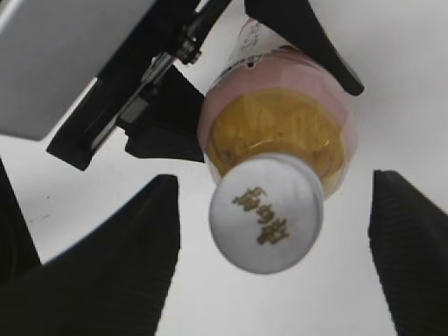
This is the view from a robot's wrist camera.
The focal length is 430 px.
**Question:** For a straight-on approach to the white round cap at <267, 202>, what lateral and vertical repositioning does the gripper need first, in metres? Answer in a sentence.
**Answer:** Slide 0.003 m to the left and 0.004 m up.

**Question:** From the tips of the fingers, how far forward along the approach axis is the bottle at <276, 127>, in metres? Tell me briefly.
**Answer:** 0.036 m forward.

